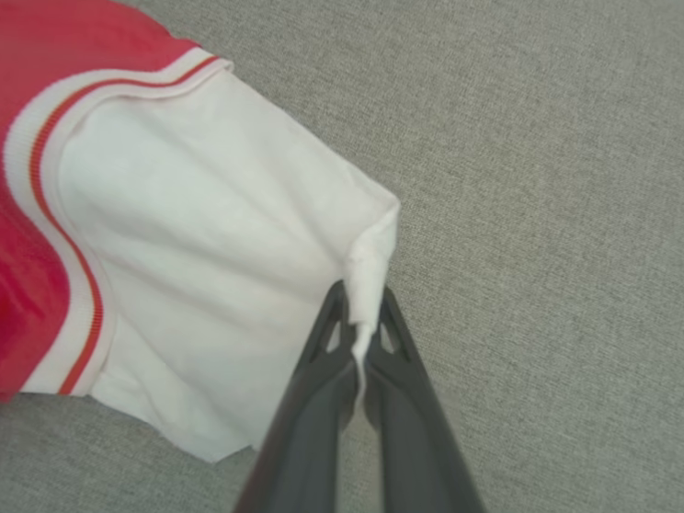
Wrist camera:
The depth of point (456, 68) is 0.209 m.
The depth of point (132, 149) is 0.119 m.
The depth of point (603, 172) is 0.207 m.
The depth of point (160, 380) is 0.145 m.
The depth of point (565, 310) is 0.189 m.
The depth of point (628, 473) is 0.179 m.
